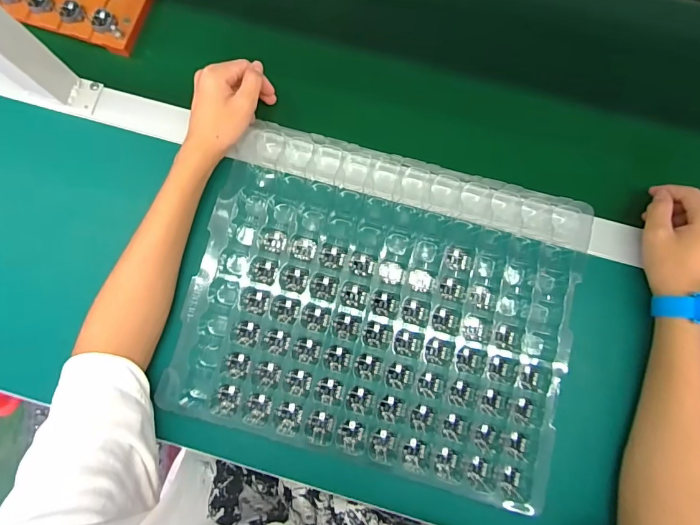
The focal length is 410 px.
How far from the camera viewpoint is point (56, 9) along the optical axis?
0.452 m

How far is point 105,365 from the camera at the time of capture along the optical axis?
328 millimetres

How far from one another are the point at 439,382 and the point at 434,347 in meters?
0.034

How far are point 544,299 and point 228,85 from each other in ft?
1.246

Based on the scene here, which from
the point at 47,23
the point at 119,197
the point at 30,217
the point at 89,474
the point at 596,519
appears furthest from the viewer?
the point at 119,197

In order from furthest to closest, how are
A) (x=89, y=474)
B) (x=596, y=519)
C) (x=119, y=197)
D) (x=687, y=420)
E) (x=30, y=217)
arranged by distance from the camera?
(x=119, y=197) > (x=30, y=217) > (x=596, y=519) > (x=687, y=420) > (x=89, y=474)

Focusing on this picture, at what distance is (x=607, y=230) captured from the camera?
44.9cm

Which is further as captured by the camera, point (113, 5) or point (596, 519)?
point (113, 5)

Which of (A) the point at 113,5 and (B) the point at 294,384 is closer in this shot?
(B) the point at 294,384

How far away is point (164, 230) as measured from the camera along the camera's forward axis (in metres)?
0.376

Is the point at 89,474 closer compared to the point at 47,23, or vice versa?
the point at 89,474

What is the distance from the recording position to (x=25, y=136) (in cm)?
52.4

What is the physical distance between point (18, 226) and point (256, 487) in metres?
0.462

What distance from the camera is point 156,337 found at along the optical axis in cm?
39.0

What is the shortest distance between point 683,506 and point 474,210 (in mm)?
298

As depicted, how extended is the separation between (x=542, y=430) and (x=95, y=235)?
0.633 m

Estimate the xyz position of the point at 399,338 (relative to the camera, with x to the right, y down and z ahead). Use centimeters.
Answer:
(5.0, 7.6, 41.5)

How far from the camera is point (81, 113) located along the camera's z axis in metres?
0.440

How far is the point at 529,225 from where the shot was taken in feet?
1.435

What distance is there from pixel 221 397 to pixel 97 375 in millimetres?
117

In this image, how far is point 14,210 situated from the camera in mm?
524

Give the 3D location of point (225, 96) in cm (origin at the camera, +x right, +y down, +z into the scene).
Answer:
(-12.1, -16.1, 38.4)

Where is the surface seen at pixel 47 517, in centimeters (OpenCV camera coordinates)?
(-18.1, 15.1, 23.9)
